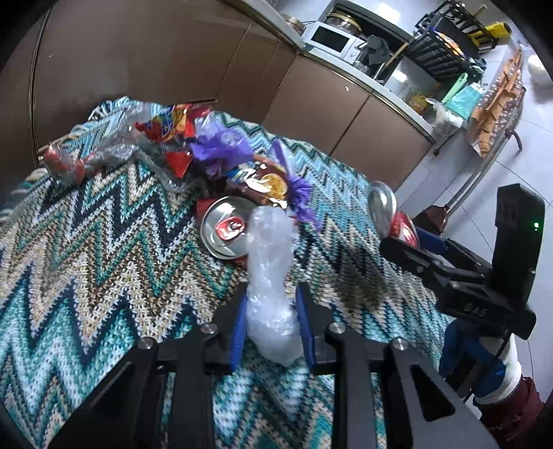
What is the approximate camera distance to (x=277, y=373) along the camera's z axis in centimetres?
11.8

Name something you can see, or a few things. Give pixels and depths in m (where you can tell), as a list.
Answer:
- zigzag knitted cloth (86,259)
- dark snack bag (263,183): 0.187 m
- red chip bag (173,131): 0.165 m
- microwave (332,38)

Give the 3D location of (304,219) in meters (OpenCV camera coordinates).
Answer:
(0.035, -0.016, 0.241)

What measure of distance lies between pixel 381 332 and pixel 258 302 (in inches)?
5.99

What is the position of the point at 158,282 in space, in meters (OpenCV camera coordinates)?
(-0.077, 0.033, 0.123)

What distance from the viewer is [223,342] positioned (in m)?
0.07

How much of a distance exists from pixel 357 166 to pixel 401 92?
814 mm

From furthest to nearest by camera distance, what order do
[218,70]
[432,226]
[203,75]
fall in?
[432,226]
[218,70]
[203,75]

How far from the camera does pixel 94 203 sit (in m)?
0.13

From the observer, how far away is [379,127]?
3.085 feet

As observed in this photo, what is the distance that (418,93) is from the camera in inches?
40.94

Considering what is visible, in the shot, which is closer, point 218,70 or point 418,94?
point 218,70

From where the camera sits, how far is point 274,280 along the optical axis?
0.384ft

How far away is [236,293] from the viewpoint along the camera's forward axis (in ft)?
0.35

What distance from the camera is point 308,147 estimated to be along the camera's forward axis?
0.41 metres

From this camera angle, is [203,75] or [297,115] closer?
[203,75]

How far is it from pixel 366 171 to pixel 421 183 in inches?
13.29

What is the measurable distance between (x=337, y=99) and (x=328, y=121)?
13.5 cm
